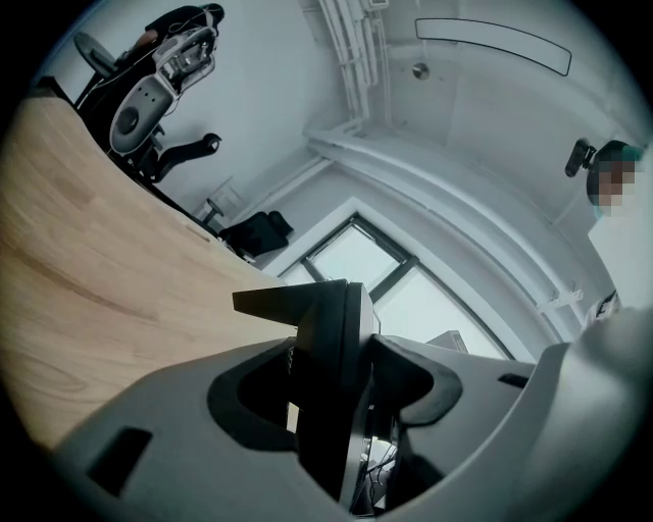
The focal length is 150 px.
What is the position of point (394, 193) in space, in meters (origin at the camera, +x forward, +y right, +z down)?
(1.489, 0.672, -0.722)

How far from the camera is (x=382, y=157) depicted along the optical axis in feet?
3.88

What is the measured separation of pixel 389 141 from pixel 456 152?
941 millimetres

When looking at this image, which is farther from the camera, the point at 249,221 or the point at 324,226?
the point at 324,226

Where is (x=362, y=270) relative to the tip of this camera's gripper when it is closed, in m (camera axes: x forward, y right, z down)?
(1.548, 0.341, 0.050)

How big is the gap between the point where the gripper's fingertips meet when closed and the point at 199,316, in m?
0.33

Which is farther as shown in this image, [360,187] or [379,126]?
[379,126]

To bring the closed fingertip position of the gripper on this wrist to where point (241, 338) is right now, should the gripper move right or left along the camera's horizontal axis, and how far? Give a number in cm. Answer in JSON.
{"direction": "left", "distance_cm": 22.9}

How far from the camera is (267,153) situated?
5.688 ft

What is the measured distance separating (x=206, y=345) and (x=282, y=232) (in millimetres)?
1526

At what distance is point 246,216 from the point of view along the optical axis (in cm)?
177.3

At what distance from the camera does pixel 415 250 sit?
1.41m

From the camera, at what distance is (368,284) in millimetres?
1572

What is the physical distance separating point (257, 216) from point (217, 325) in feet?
4.99

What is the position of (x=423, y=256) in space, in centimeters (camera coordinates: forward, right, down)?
(134.6, 89.0, -4.7)

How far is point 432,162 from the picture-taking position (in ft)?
4.75

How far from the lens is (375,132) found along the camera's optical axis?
6.489ft

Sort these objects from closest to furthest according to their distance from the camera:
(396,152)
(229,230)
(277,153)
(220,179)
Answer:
1. (396,152)
2. (229,230)
3. (220,179)
4. (277,153)

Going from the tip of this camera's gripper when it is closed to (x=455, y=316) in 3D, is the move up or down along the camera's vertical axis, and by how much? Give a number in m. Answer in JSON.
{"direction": "down", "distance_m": 0.479}

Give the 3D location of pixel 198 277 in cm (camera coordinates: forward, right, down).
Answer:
(33.4, -34.9, 4.4)

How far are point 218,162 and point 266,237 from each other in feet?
3.81

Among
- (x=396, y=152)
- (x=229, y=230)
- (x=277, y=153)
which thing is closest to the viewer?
(x=396, y=152)

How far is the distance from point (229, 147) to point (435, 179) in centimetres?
215.4

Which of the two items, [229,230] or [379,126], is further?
[379,126]

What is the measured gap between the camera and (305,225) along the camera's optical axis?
1.72 meters

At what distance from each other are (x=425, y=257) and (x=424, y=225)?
0.30 meters

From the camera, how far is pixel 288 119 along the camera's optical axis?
1.56 metres
